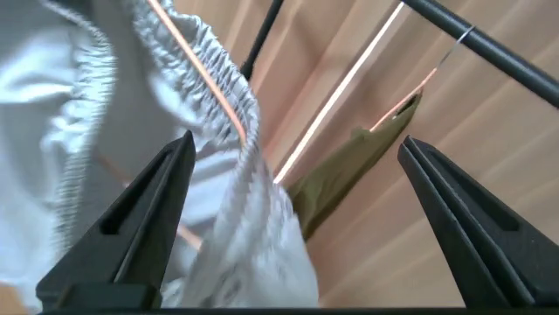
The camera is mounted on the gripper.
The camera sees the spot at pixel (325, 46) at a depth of 64.6 cm.
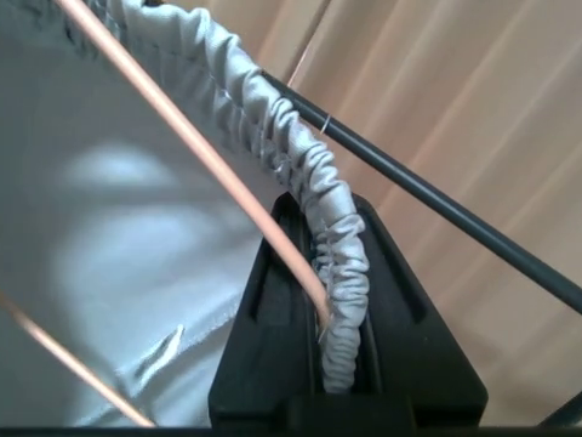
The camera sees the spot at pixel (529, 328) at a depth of 66.2 cm.
